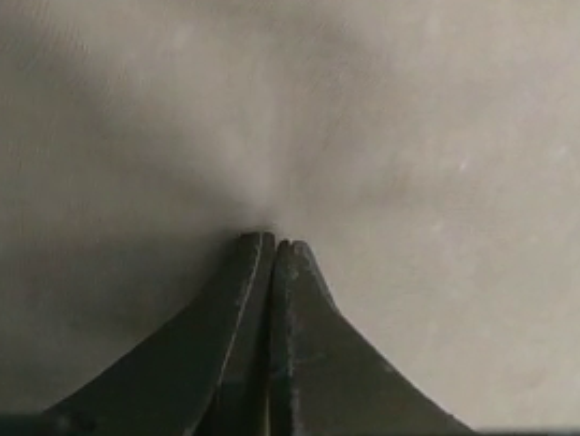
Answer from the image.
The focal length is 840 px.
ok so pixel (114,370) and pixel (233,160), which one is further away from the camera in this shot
pixel (233,160)
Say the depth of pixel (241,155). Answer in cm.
approximately 12.7 cm
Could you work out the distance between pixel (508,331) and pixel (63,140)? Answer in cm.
approximately 13.1 cm
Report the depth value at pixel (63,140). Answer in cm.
approximately 10.8 cm
